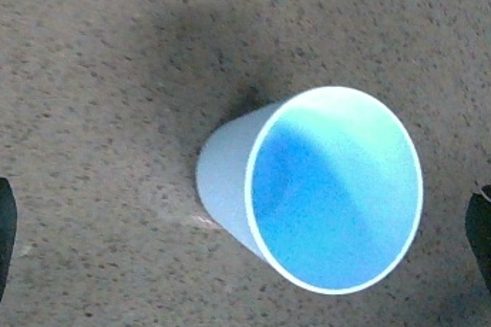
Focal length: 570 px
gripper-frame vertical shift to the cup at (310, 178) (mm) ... 102 down
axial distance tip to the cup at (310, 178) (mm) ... 131
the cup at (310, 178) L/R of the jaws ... right
